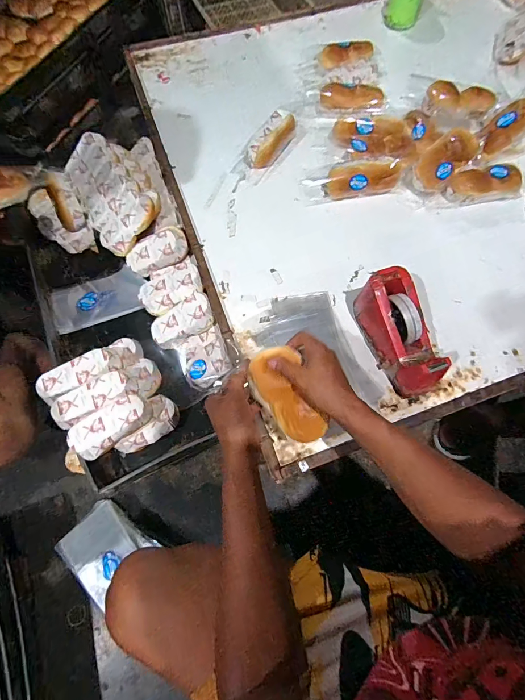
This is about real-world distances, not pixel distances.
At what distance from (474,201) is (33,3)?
1589mm

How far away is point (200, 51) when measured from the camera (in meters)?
0.975

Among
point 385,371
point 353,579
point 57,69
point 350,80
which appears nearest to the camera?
point 353,579

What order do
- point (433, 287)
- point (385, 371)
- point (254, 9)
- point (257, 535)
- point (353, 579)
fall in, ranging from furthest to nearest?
1. point (254, 9)
2. point (433, 287)
3. point (385, 371)
4. point (353, 579)
5. point (257, 535)

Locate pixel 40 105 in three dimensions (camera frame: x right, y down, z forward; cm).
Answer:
(-69.8, -77.0, 108.3)

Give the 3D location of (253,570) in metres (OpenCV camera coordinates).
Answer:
(-0.010, 0.244, 0.380)

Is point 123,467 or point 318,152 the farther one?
point 318,152

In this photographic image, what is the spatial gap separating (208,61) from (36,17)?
71.6cm

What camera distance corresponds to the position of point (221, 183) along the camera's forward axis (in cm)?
78.4

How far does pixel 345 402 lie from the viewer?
0.437 meters

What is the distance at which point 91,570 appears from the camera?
0.691 metres

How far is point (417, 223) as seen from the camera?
2.413 feet

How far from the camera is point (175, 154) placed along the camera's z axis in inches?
32.64

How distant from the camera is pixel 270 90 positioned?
89.9 cm

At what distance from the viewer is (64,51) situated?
1.080 metres

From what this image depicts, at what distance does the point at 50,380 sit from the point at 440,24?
1423 mm

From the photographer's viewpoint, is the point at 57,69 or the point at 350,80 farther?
the point at 57,69

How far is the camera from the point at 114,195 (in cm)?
76.6

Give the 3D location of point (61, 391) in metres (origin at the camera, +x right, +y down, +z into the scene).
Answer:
(-0.376, 0.077, 0.642)

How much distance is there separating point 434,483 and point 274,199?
636 millimetres

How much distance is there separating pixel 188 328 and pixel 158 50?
87.9cm

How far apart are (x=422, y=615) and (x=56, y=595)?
2.514 feet

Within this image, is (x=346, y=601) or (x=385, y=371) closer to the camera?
(x=346, y=601)
